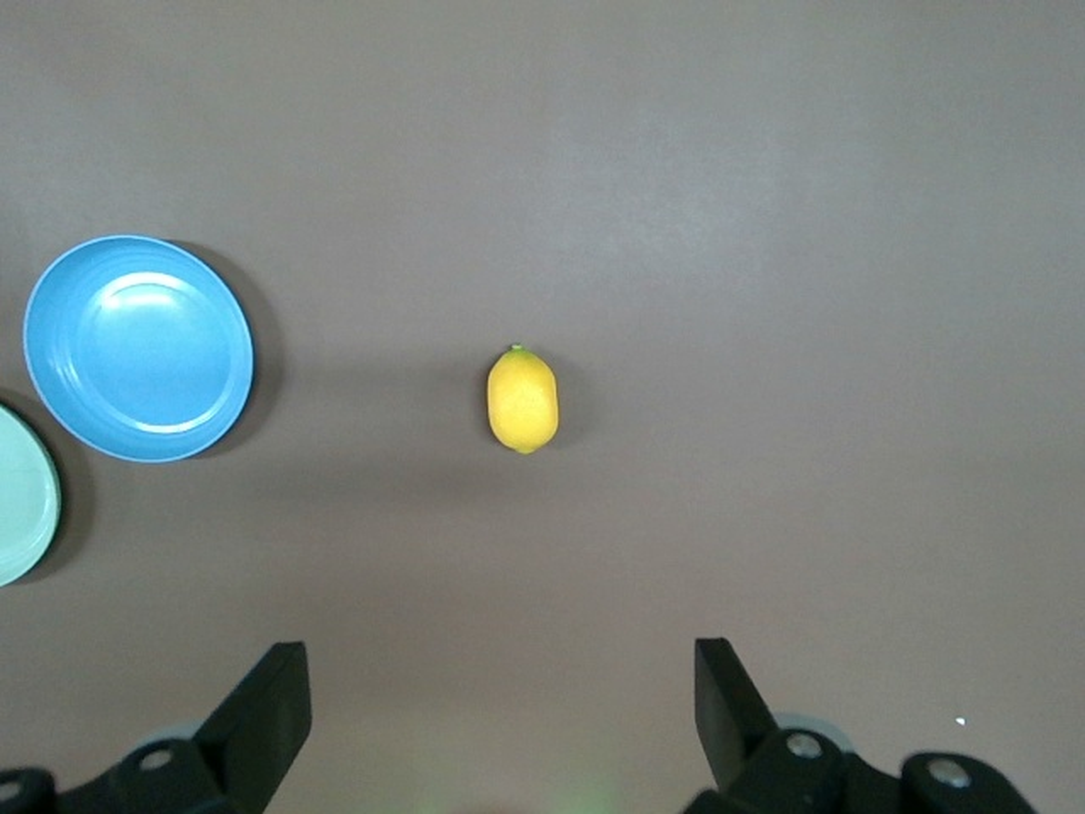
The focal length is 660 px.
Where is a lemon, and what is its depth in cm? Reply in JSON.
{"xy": [521, 401], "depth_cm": 53.9}
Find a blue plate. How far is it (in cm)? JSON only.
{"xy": [138, 346], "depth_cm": 58.7}
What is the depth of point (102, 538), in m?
0.631
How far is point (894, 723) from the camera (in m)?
0.650
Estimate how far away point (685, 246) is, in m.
0.566
